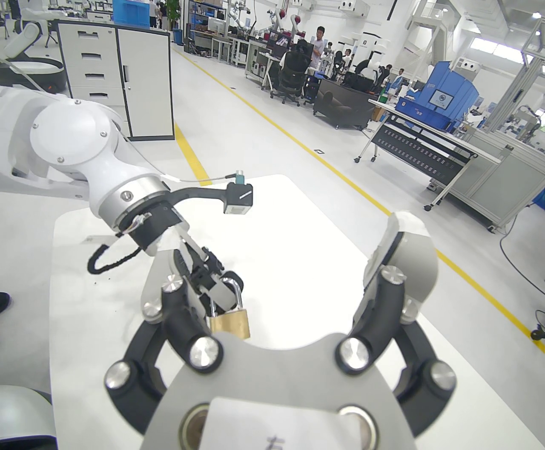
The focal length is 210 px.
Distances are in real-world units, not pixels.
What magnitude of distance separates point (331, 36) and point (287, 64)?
3087 millimetres

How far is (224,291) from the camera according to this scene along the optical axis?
0.25m

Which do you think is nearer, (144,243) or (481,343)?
(144,243)

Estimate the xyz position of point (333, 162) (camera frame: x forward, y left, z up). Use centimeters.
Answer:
(257.1, -73.5, 66.0)

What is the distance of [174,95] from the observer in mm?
2908

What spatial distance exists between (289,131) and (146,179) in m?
3.03

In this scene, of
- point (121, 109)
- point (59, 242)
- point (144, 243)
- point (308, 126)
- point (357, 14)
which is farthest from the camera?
point (357, 14)

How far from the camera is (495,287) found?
1544 mm

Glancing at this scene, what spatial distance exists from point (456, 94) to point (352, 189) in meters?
4.21

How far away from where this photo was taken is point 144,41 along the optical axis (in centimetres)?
149.6

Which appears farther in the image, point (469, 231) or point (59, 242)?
point (469, 231)

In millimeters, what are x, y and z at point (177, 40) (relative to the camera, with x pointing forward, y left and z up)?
(4866, 2522, 4455)

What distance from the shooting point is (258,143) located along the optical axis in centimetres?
242.0

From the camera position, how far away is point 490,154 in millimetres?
2000

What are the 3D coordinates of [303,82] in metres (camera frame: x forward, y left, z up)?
(3.963, -0.555, 2.628)

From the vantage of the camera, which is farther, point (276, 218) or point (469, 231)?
point (469, 231)

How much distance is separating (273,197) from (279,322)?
13.62 inches

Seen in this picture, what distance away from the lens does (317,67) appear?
161.98 inches

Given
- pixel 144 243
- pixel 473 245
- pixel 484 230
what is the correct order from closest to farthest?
pixel 144 243 < pixel 473 245 < pixel 484 230

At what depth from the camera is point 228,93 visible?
3.65m

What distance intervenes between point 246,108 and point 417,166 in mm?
2616

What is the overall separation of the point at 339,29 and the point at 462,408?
7.54 meters

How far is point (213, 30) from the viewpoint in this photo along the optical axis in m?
4.68
